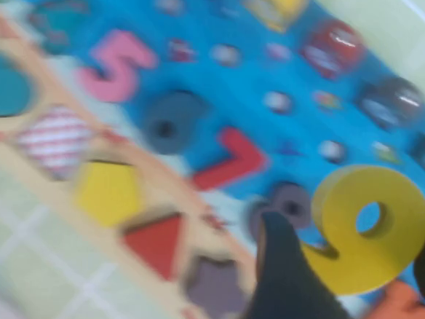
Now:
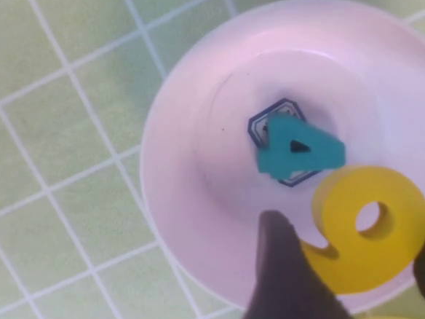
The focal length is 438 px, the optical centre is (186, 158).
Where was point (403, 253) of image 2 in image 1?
moved
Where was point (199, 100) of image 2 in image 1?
out of view
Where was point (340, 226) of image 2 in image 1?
moved
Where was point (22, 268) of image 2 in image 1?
out of view
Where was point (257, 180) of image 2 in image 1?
out of view
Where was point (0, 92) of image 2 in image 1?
out of view
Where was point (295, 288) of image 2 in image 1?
on the gripper
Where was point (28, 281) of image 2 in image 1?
out of view
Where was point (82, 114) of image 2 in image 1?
out of view
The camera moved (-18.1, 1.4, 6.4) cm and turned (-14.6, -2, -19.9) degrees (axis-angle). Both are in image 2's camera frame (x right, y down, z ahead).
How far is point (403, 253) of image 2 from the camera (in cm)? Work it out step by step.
Same point in image 1: it moved, so can't triangulate
Depth by eye ≈ 11.9 cm
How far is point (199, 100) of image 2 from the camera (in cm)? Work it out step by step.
Same point in image 1: out of view, so can't triangulate
Depth by eye ≈ 19.5 cm
